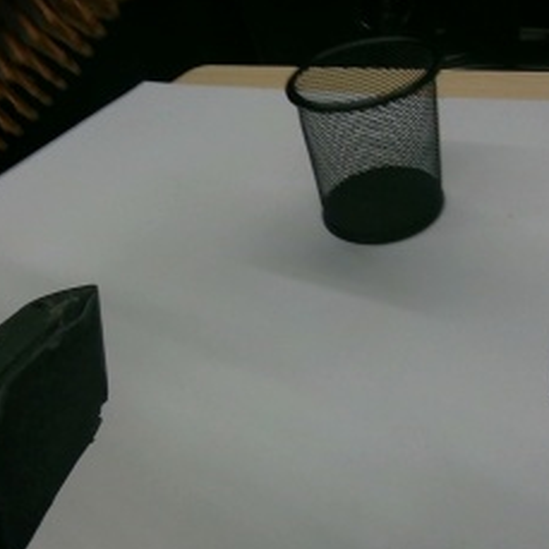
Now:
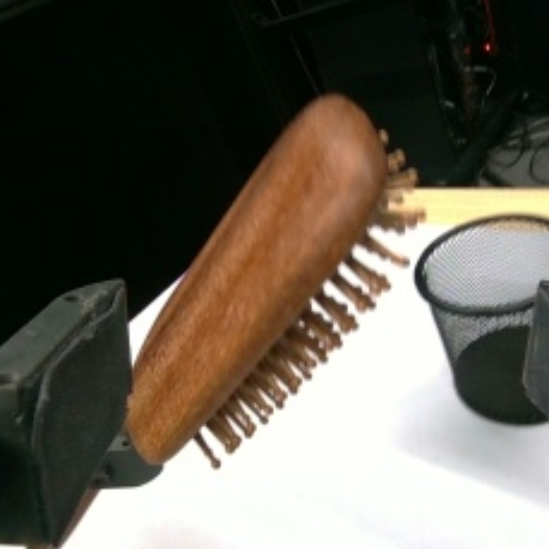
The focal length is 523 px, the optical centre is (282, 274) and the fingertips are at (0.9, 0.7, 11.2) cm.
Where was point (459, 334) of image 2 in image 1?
[323, 140]
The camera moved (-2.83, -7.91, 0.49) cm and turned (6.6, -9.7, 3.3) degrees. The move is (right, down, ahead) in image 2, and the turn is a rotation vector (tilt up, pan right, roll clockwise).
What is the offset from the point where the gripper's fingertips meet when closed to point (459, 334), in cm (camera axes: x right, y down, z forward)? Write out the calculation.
Same point in image 1: (323, 140)
Lens distortion: small
Without the rotation = (323, 140) rotated by (-6.6, 9.7, -3.3) degrees = (406, 195)
Shift in y = 195 − 334 = -139 px
Pixels from centre = 195 − 274 = -79 px
Depth = (focal length × move down − pixels from centre × move ahead) / shift = (523 × (-7.91) − (-79) × 0.49) / (-139) = (-4136.93 − (-38.71)) / (-139) = -4098.22 / (-139) = 29.5 cm
Right of the camera = (x − centre x) × depth / focal length = (459 − 282) × 29.5 / 523 = 10.0 cm
Down from the camera = (y − centre y) × depth / focal length = (334 − 274) × 29.5 / 523 = 3.4 cm
Offset = (right, down, depth) − fingertips = (10.0, 3.4, 29.5) − (0.9, 0.7, 11.2) = (9.1, 2.7, 18.3) cm
Would closing now pinch that exact spot? no
